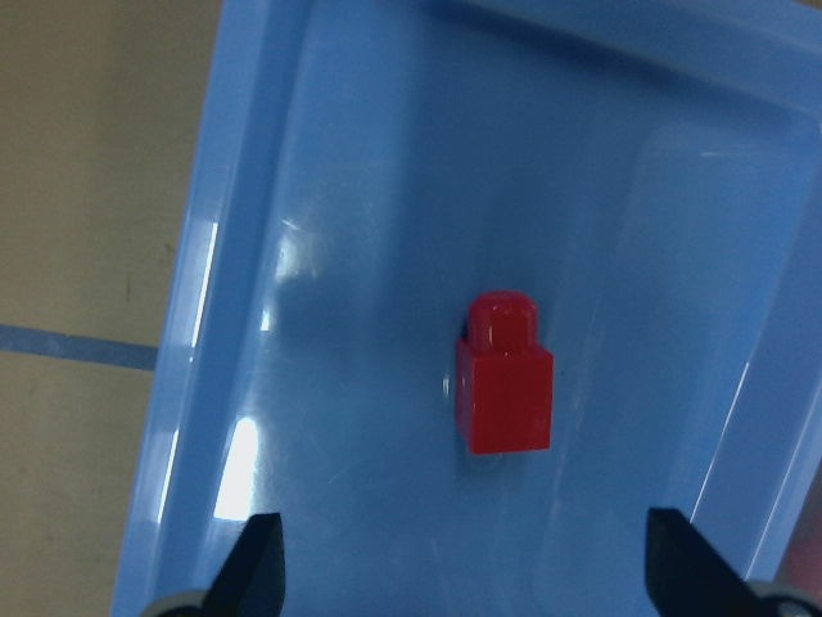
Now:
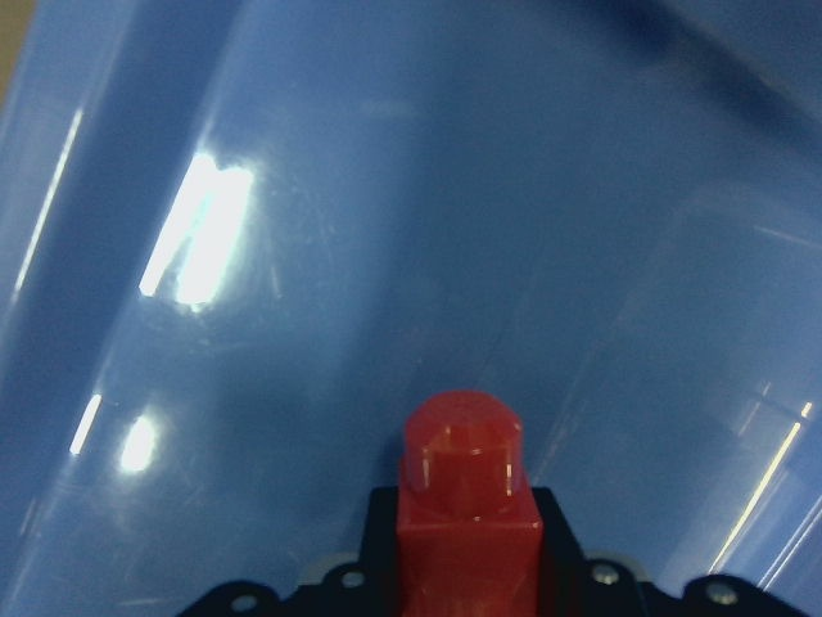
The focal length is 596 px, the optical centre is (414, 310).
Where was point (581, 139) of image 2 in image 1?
[510, 141]
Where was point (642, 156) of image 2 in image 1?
[561, 149]
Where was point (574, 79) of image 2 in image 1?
[498, 97]
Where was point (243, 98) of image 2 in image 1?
[251, 140]
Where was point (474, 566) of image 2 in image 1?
on the gripper
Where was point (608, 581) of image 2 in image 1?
on the gripper
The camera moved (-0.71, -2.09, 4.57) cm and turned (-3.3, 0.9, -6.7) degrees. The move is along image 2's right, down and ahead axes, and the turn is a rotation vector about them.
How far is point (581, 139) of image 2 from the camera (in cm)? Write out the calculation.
In image 1: (510, 141)
Lens distortion: small
Corrected for the turn = (510, 141) rotated by (3.3, -0.9, 6.7) degrees = (523, 116)
Disparity in x = 523 - 581 = -58 px
Pixels from centre = 523 - 414 = 109 px
Depth = (focal length × move right - pixels from centre × move ahead) / disparity = (596 × (-0.71) - 109 × 4.57) / (-58) = (-423.16 - 498.13) / (-58) = -921.29 / (-58) = 15.9 cm
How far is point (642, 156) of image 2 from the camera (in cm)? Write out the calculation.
In image 1: (561, 149)
Lens distortion: small
Corrected for the turn = (561, 149) rotated by (3.3, -0.9, 6.7) degrees = (573, 130)
Disparity in x = 573 - 642 = -69 px
Pixels from centre = 573 - 414 = 159 px
Depth = (focal length × move right - pixels from centre × move ahead) / disparity = (596 × (-0.71) - 159 × 4.57) / (-69) = (-423.16 - 726.63) / (-69) = -1149.79 / (-69) = 16.7 cm
